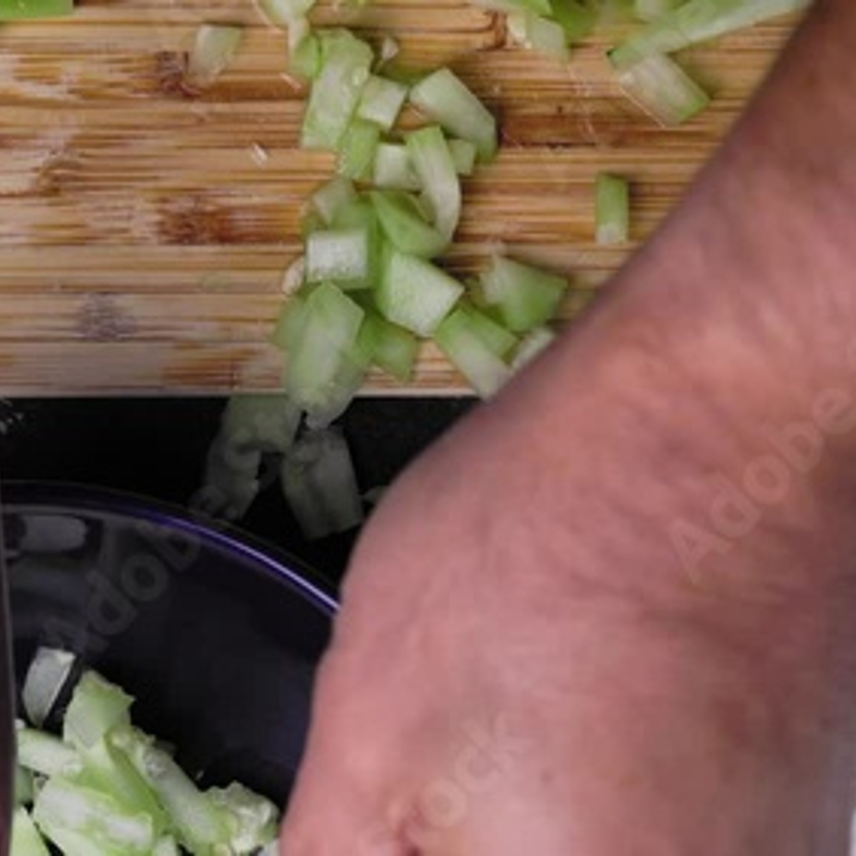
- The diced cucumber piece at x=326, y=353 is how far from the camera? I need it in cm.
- around 67 cm
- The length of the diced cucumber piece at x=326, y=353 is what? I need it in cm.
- around 3 cm
